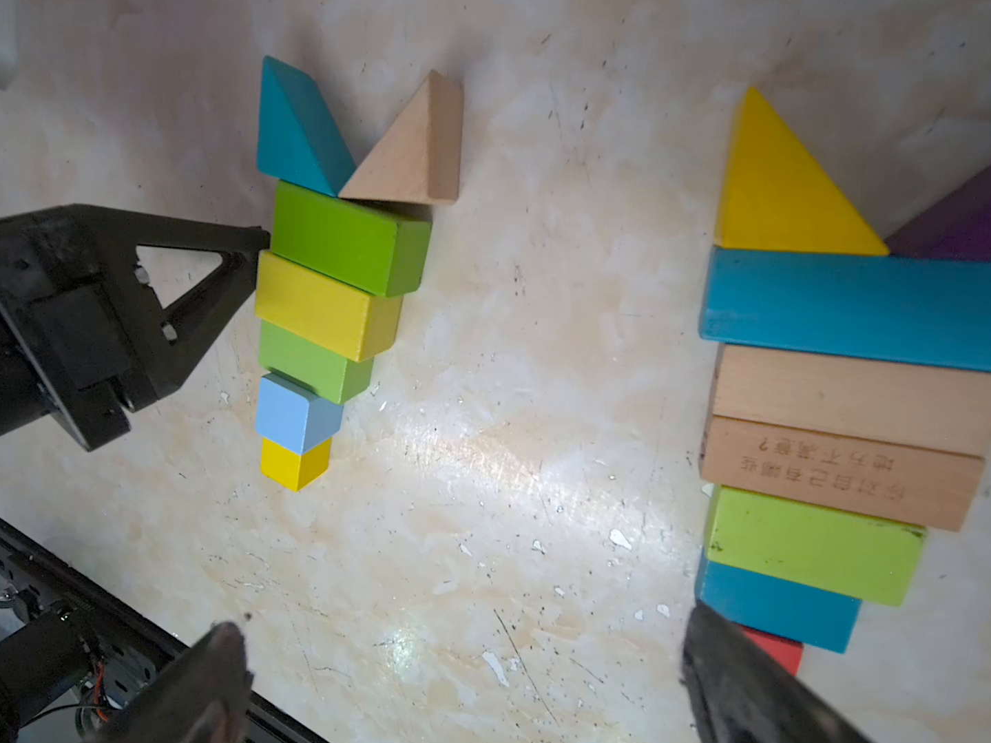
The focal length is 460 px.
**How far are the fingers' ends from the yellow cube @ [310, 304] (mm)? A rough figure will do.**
152mm

